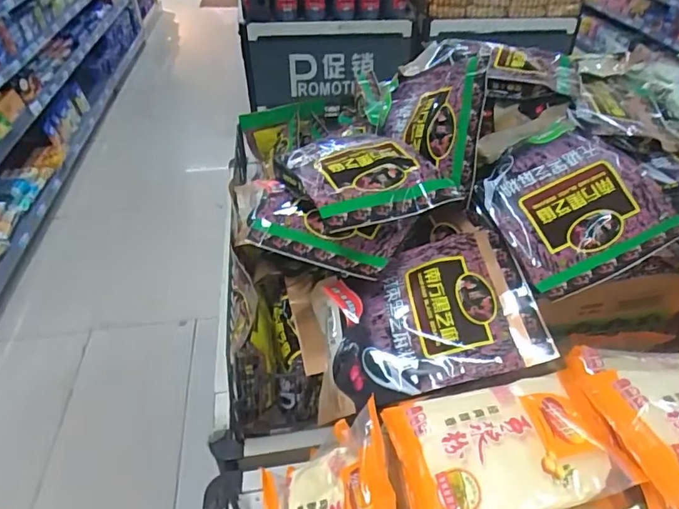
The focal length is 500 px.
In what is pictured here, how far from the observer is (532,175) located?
0.71 meters

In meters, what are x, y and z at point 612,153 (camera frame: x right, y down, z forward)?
(0.407, -0.151, 0.712)

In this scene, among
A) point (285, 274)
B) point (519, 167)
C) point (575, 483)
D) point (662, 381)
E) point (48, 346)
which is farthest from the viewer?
point (48, 346)

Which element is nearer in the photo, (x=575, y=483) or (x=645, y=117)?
(x=575, y=483)

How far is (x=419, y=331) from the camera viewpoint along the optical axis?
670 mm

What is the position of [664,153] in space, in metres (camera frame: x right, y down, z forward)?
(0.542, -0.169, 0.789)

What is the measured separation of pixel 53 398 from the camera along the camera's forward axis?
2045 mm

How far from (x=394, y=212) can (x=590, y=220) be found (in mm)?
276

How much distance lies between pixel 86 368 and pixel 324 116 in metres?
1.48

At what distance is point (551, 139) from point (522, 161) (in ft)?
0.22

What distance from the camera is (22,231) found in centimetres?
236.6

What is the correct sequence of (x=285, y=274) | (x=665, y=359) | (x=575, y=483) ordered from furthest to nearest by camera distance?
1. (x=285, y=274)
2. (x=665, y=359)
3. (x=575, y=483)

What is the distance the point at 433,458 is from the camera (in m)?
0.51

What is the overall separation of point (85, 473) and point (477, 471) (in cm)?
198.4

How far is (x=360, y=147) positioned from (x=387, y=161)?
0.217ft

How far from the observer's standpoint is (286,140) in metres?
1.35

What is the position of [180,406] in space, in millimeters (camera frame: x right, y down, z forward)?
(-645, 620, 2093)

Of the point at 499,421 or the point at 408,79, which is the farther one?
the point at 408,79

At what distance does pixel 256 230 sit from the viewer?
2.592 feet

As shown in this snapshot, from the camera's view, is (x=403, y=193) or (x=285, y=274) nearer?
(x=403, y=193)

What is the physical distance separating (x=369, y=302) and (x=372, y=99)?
696 mm

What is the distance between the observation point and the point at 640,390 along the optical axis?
53.6 centimetres

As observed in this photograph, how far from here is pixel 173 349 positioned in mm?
2089
